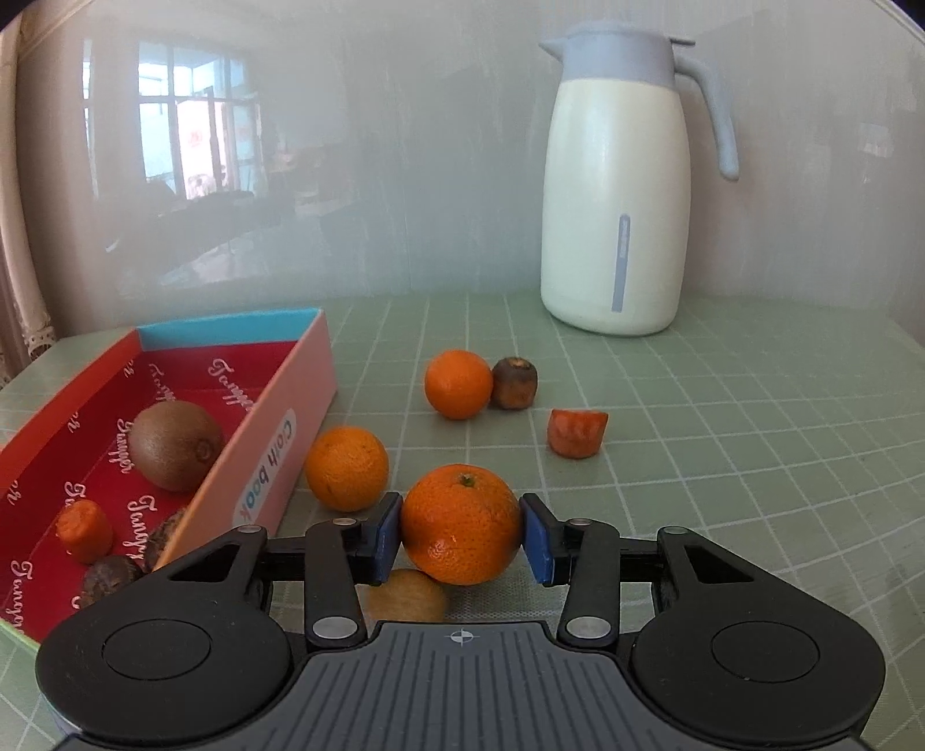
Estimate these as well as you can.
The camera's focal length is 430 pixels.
Locate a yellowish fruit and estimate the distance from the camera (centimeters).
=> (x=405, y=601), 12.2 centimeters
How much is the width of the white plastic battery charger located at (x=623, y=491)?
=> white plastic battery charger not found
Locate a green checked table with one point.
=> (x=723, y=463)
Quick one: depth of the carrot chunk located at (x=577, y=432)?
=> roughly 20.7 centimeters
What's the brown stub located at (x=515, y=383)'s width?
=> roughly 2.6 centimeters
